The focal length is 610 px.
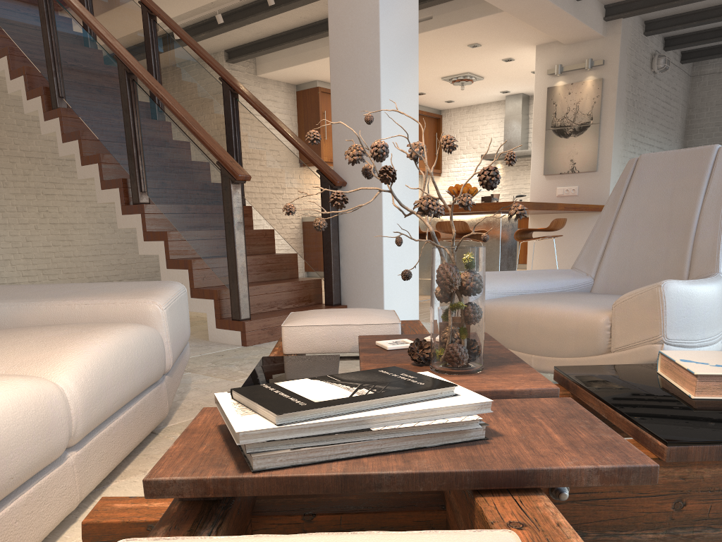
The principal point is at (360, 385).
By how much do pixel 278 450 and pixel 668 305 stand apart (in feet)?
4.81

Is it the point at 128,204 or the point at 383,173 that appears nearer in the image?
the point at 383,173

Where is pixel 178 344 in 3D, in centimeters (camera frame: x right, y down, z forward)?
(-70, -16, 237)

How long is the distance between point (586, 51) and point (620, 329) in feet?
21.4

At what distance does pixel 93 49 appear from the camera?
14.4 ft

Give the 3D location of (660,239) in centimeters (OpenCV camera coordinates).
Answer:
(123, -60, 252)

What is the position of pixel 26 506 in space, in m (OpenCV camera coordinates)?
(-0.71, 0.25, 1.30)

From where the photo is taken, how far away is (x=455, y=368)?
4.41 ft

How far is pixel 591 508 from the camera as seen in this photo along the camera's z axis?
3.59 ft

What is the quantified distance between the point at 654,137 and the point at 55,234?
26.8ft

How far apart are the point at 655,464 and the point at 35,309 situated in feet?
6.88

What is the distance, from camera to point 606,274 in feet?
8.83

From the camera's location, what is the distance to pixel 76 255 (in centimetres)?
848

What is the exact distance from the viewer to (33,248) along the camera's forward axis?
804 centimetres

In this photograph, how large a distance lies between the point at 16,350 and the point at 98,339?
21 centimetres

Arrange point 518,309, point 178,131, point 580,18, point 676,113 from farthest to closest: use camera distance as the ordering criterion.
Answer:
point 676,113, point 580,18, point 178,131, point 518,309

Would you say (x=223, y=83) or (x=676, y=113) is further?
(x=676, y=113)

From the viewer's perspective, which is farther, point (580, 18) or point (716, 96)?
point (716, 96)

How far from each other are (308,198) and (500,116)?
7439mm

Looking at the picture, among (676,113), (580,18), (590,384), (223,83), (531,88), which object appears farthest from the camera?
(531,88)

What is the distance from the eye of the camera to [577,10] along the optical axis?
6.26 metres

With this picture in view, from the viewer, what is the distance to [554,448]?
2.96 ft

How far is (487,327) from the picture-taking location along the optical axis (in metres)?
2.42
